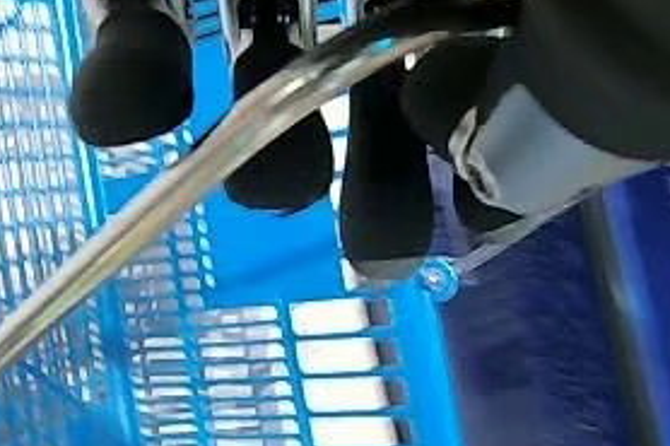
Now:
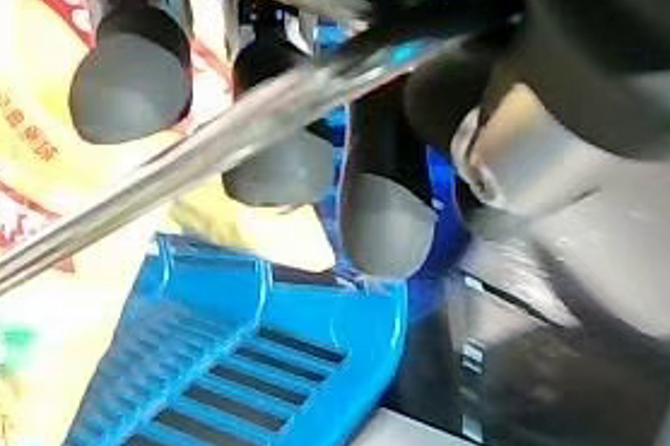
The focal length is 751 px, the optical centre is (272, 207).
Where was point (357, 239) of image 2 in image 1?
moved
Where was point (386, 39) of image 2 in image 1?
moved
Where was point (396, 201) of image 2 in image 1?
moved
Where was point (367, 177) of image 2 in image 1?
moved
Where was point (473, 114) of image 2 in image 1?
on the gripper
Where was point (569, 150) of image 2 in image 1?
on the gripper
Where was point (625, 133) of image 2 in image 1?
on the gripper
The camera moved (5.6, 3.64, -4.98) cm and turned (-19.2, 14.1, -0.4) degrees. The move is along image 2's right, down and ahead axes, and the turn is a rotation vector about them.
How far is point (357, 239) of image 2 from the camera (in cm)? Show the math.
Match in image 1: it moved, so can't triangulate
Depth: about 13.3 cm
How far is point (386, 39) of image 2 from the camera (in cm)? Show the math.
Match in image 1: it moved, so can't triangulate
Depth: about 9.4 cm
